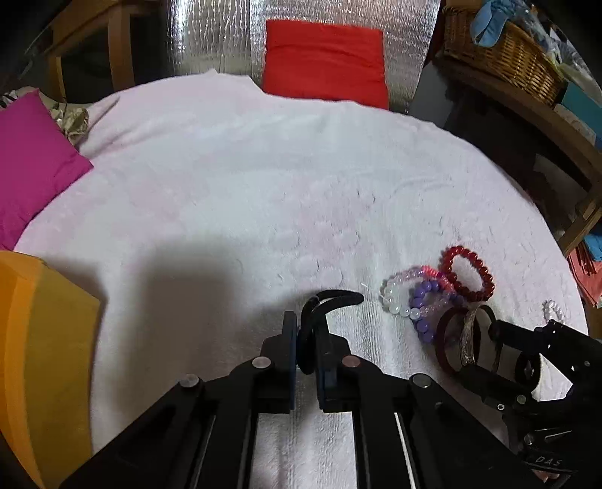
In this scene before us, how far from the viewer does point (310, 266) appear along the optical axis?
0.166 meters

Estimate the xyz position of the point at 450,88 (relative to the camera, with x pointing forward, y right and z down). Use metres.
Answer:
(0.620, 0.633, -0.717)

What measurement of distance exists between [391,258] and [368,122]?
0.330 metres

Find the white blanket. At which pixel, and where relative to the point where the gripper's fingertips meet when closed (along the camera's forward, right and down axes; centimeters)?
(244, 169), offset (10.4, -6.1, -13.2)

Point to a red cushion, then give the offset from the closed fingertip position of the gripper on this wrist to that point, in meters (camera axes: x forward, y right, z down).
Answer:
[323, 60], offset (0.362, 0.069, -0.619)

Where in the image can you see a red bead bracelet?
(485, 274)

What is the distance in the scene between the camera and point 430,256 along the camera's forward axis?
18.0 cm

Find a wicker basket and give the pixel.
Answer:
(500, 56)

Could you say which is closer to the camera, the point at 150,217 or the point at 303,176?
the point at 150,217

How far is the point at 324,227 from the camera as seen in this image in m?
0.189

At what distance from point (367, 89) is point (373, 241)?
613mm

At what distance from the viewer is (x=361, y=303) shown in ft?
0.494

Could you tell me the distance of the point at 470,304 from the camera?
15.2 centimetres

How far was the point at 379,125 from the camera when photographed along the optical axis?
0.374 m

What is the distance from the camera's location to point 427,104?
70.3cm

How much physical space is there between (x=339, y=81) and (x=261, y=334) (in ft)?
2.251

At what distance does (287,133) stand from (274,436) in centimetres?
34.4

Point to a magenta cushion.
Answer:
(30, 161)

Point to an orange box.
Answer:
[41, 338]

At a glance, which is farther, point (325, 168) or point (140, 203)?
point (325, 168)

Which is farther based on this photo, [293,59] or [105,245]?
[293,59]

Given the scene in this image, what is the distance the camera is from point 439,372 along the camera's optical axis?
12.2 centimetres

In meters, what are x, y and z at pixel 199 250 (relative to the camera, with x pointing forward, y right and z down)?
(0.166, -0.077, -0.006)
